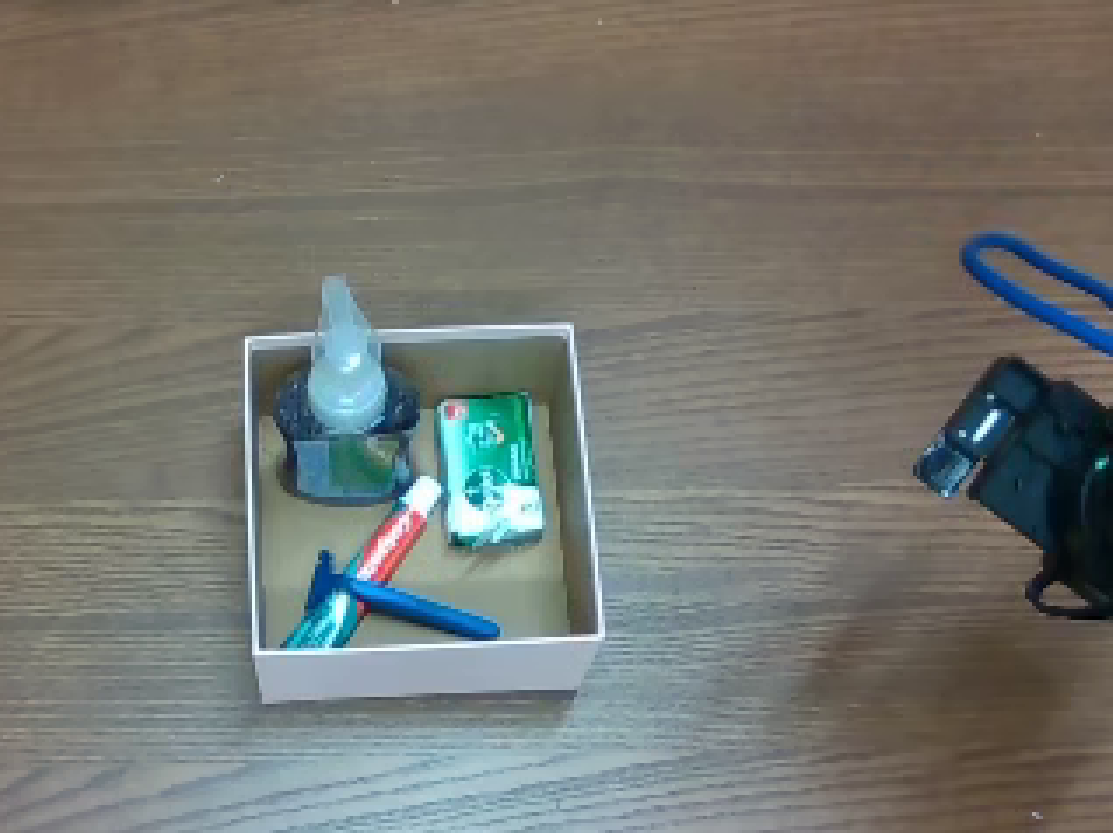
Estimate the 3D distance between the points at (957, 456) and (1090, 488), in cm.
7.8
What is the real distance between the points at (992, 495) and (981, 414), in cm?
4.2
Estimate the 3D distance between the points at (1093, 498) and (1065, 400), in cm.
6.4
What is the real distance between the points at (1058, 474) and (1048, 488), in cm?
0.8
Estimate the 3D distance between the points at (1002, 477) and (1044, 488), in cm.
1.9
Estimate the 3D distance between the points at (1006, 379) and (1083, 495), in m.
0.08
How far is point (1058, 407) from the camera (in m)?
0.70
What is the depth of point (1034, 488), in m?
0.70
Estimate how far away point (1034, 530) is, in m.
0.70
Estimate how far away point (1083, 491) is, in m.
0.66
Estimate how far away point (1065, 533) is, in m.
0.69
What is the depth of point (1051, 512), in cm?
69.4
